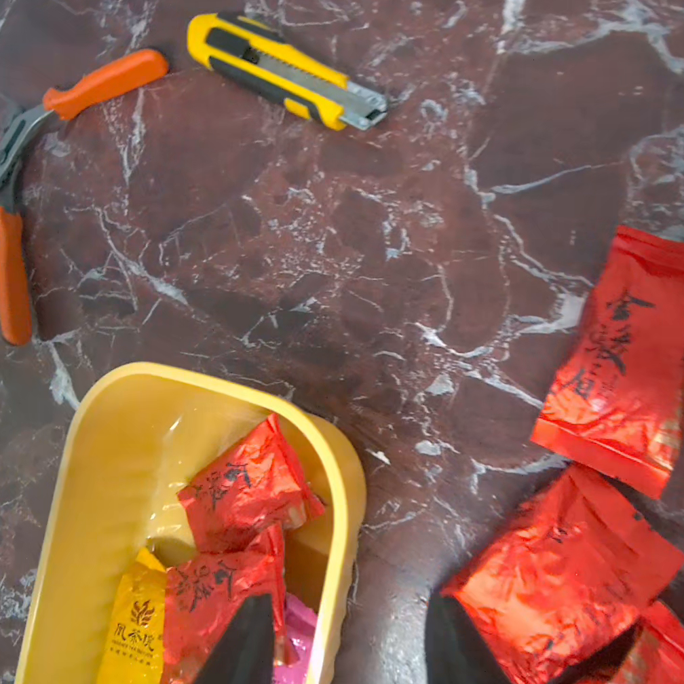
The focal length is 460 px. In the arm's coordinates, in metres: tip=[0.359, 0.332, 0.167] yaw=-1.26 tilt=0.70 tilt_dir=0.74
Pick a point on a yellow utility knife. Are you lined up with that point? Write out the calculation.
Yellow utility knife: at (233, 43)
Going straight down, the gripper lands at: (446, 509)
Error right in the picture ~ -0.122 m
Error up in the picture ~ 0.264 m
Picture right, in the arm's axes = (cos(yaw), sin(yaw)) = (cos(-1.26), sin(-1.26)) = (0.306, -0.952)
Picture up, in the arm's axes = (-sin(yaw), cos(yaw)) = (0.952, 0.306)
Move = error right * picture right + error up * picture up = -0.122 * (0.306, -0.952) + 0.264 * (0.952, 0.306) = (0.214, 0.197) m
Goal = tip + move = (0.359, 0.332) + (0.214, 0.197) = (0.573, 0.529) m
Distance to move = sqrt(0.214**2 + 0.197**2) = 0.291 m
Lined up (within 0.02 m)? 0.291 >= 0.02, so no
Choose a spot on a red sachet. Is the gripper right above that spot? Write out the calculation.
Red sachet: at (667, 300)
Going straight down, the gripper lands at: (446, 509)
Error right in the picture ~ 0.097 m
Error up in the picture ~ 0.087 m
Picture right, in the arm's axes = (cos(yaw), sin(yaw)) = (cos(-1.26), sin(-1.26)) = (0.306, -0.952)
Picture up, in the arm's axes = (-sin(yaw), cos(yaw)) = (0.952, 0.306)
Move = error right * picture right + error up * picture up = 0.097 * (0.306, -0.952) + 0.087 * (0.952, 0.306) = (0.113, -0.066) m
Goal = tip + move = (0.359, 0.332) + (0.113, -0.066) = (0.472, 0.266) m
Distance to move = sqrt(0.113**2 + (-0.066)**2) = 0.131 m
Lined up (within 0.02 m)? 0.131 >= 0.02, so no
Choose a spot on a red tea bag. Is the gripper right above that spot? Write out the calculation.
Red tea bag: at (558, 585)
Going straight down, the gripper lands at: (446, 509)
Error right in the picture ~ 0.050 m
Error up in the picture ~ -0.024 m
Picture right, in the arm's axes = (cos(yaw), sin(yaw)) = (cos(-1.26), sin(-1.26)) = (0.306, -0.952)
Picture up, in the arm's axes = (-sin(yaw), cos(yaw)) = (0.952, 0.306)
Move = error right * picture right + error up * picture up = 0.050 * (0.306, -0.952) + (-0.024) * (0.952, 0.306) = (-0.008, -0.055) m
Goal = tip + move = (0.359, 0.332) + (-0.008, -0.055) = (0.351, 0.277) m
Distance to move = sqrt((-0.008)**2 + (-0.055)**2) = 0.056 m
Lined up (within 0.02 m)? 0.056 >= 0.02, so no
